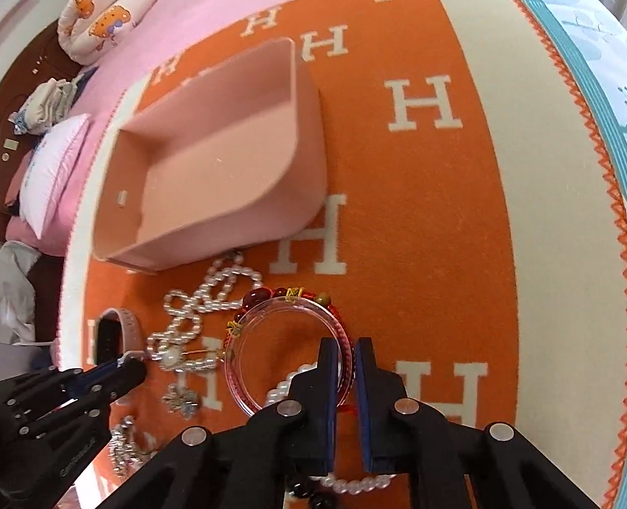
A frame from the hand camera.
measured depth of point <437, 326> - 11.1 centimeters
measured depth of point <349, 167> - 14.7 centimeters
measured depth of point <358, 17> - 18.2 centimeters
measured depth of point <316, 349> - 13.0 centimeters
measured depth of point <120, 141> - 20.5 centimeters
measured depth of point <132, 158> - 21.9 centimeters
